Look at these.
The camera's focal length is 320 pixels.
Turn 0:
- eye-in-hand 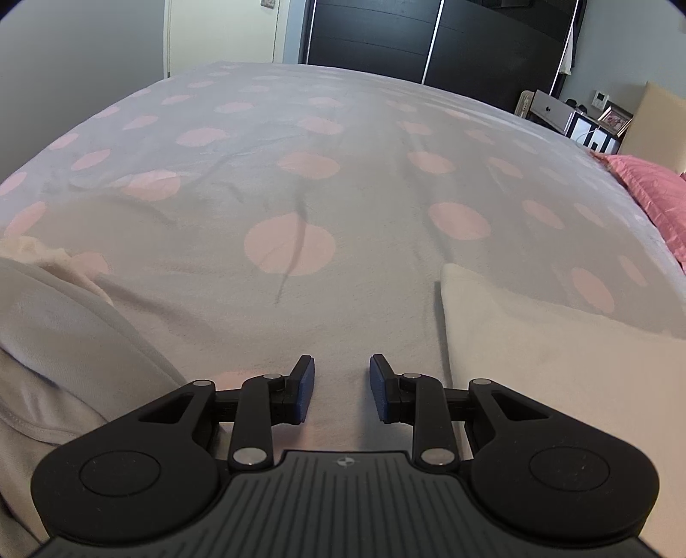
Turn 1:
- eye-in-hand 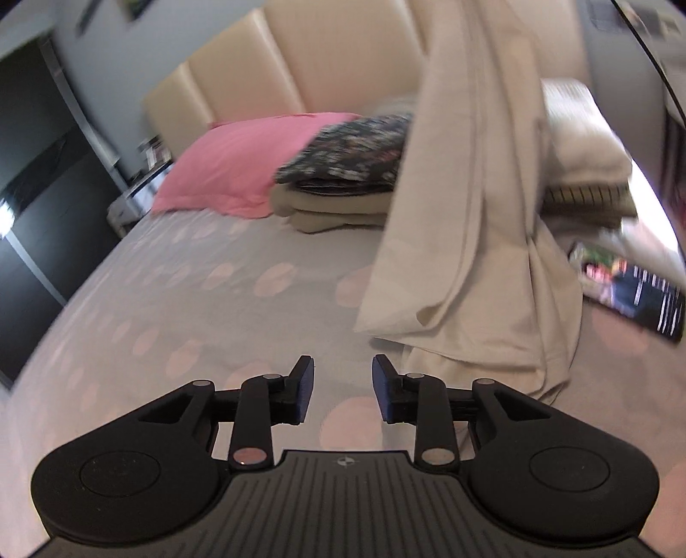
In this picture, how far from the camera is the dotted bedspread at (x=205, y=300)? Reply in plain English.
Roughly 44.0 cm from the viewpoint.
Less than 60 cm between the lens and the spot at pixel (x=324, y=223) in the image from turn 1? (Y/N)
Y.
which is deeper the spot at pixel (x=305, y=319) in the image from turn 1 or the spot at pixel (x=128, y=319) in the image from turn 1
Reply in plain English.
The spot at pixel (x=128, y=319) in the image from turn 1 is further.
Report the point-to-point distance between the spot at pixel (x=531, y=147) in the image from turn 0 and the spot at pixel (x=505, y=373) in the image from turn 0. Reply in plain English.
Somewhere around 72.4 cm.
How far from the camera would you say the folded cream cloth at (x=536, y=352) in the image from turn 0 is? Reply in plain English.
It's about 20.0 cm away.
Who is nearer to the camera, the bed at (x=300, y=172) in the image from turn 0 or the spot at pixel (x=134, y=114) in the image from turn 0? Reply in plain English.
The bed at (x=300, y=172) in the image from turn 0 is closer to the camera.
